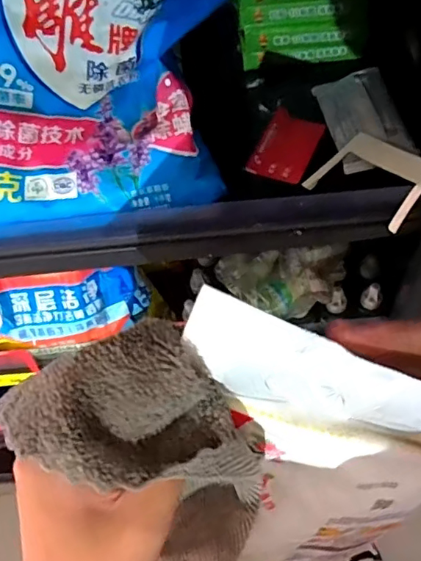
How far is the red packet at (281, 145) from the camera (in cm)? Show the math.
Edges: (300, 118), (270, 179)
True size: about 6.6 cm
Size in pixels = sqrt((300 - 270)^2 + (179 - 118)^2) = 68 px
Focal length: about 520 px
Depth = focal length * true size / size in pixels = 520 * 6.6 / 68 = 50.5 cm
